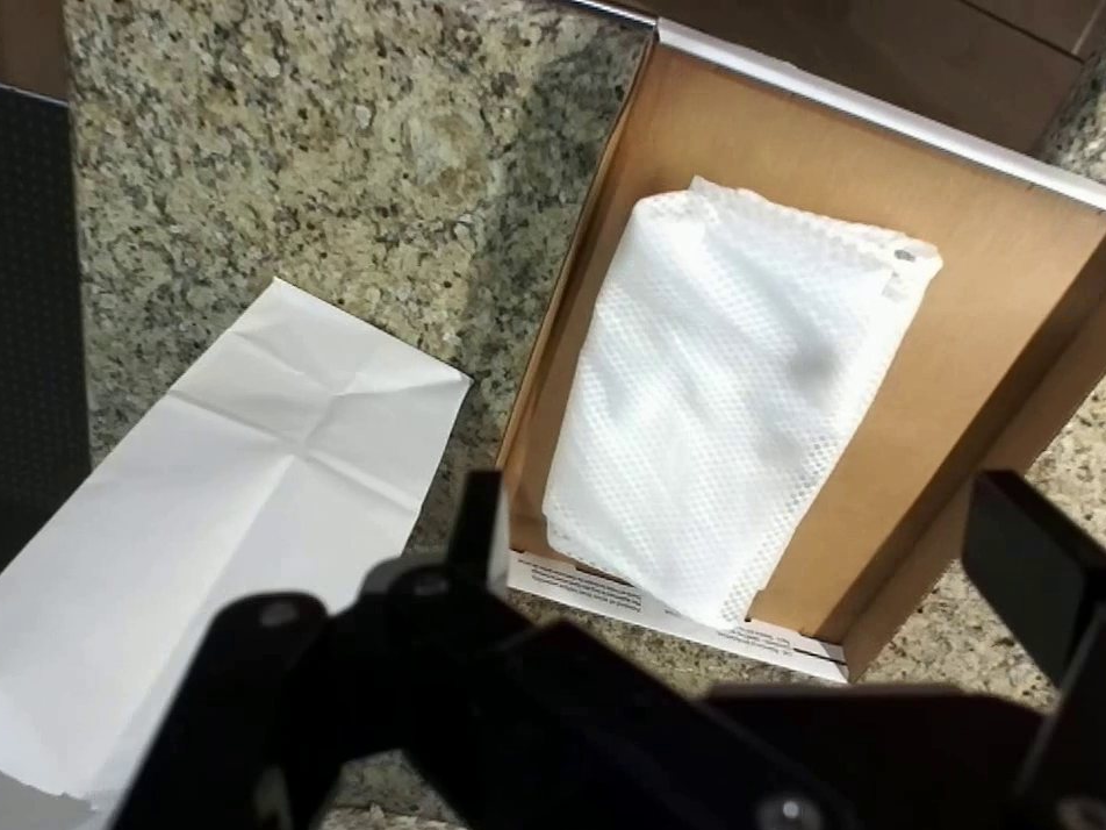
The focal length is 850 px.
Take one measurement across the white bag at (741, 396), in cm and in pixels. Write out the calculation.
Physical size ≈ 17.9 cm
Opposite edges: (592, 321), (843, 448)
Size in the image = √((843 - 592)² + (448 - 321)²) = 281 px
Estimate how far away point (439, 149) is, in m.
0.509
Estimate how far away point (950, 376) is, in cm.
55.8
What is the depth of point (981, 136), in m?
0.496
